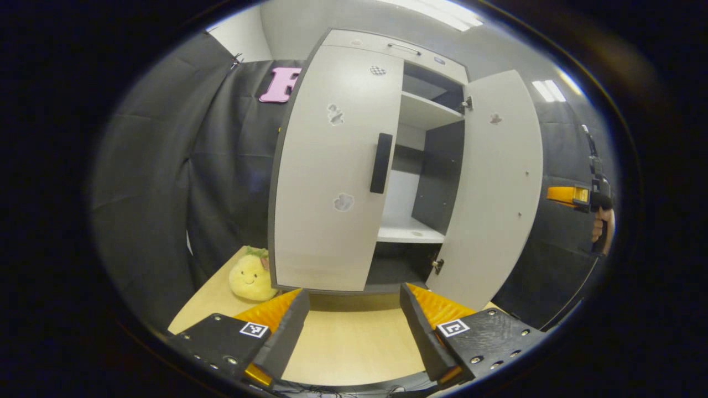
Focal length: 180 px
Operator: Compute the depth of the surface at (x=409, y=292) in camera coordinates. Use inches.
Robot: 4.4 in.
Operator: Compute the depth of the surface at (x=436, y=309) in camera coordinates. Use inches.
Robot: 3.3 in.
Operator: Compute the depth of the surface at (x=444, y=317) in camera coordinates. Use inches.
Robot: 2.9 in.
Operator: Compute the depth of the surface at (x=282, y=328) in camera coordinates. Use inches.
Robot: 2.7 in.
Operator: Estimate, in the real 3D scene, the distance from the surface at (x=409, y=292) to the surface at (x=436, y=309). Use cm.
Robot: 3.0 cm.
